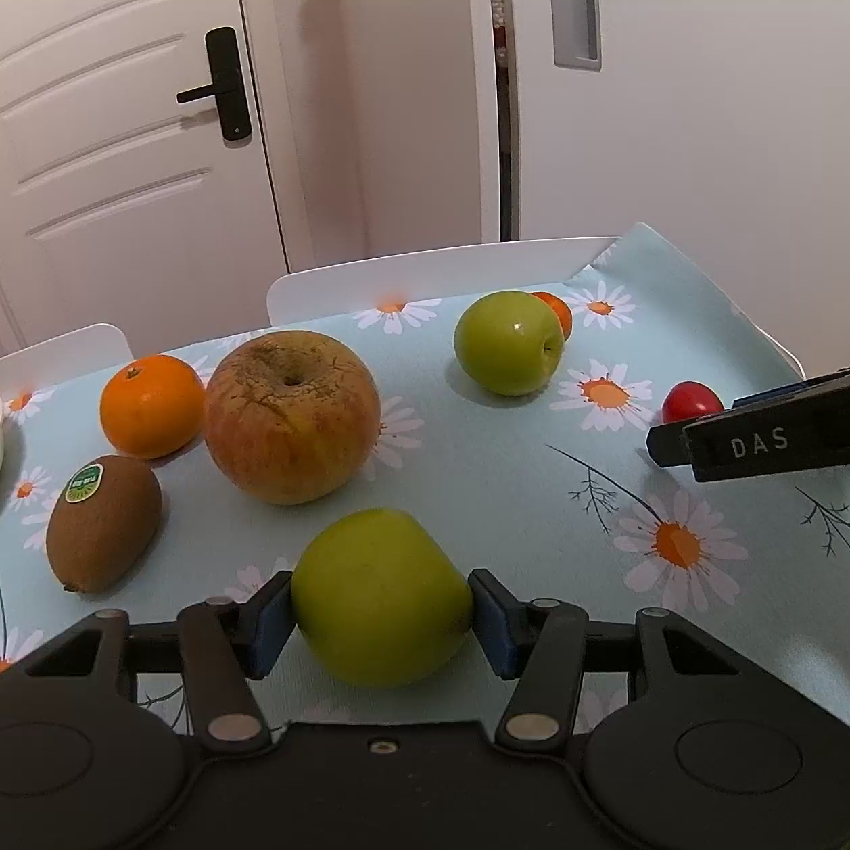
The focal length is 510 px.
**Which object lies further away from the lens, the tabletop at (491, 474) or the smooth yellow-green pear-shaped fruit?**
The tabletop.

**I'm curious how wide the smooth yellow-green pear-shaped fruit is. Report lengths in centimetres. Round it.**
4cm.

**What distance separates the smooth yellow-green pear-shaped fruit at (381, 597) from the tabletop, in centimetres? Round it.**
12cm.

